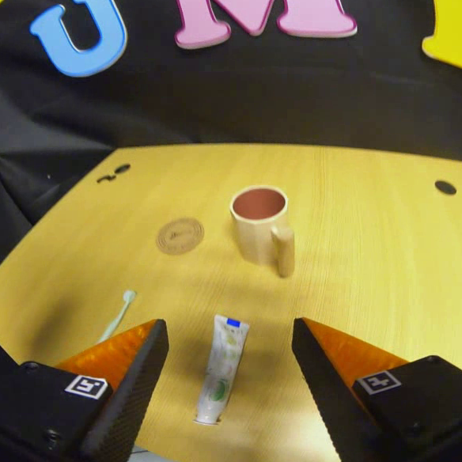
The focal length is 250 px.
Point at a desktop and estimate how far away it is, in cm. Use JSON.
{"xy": [391, 267], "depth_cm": 30.7}
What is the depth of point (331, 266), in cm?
33.9
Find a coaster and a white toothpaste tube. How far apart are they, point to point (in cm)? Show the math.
Coaster: pixel (179, 236), depth ≈ 45.4 cm
White toothpaste tube: pixel (221, 369), depth ≈ 23.5 cm
Gap across the image ≈ 17.0 cm
Depth gap = 45.4 - 23.5 = 21.9 cm
Total distance = sqrt(gap across the image^2 + depth gap^2) = sqrt(17.0^2 + 21.9^2) = 27.7 cm
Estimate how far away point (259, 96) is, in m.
0.526
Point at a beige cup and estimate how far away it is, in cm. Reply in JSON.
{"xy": [261, 226], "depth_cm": 31.8}
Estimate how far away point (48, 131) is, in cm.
74.3
